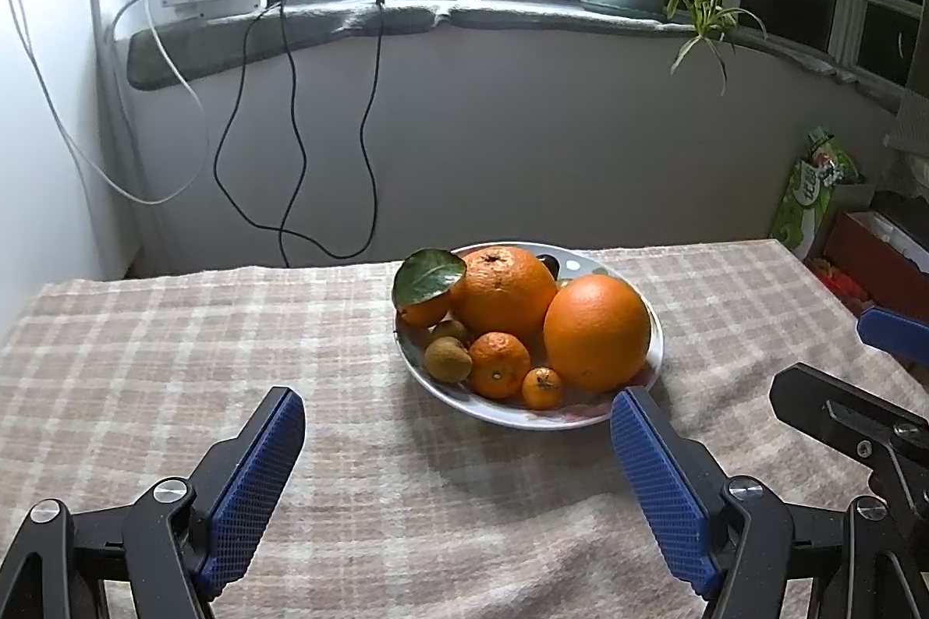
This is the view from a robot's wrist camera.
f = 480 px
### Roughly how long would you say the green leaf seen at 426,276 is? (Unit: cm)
4.7

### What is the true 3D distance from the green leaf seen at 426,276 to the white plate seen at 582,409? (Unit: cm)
12.2

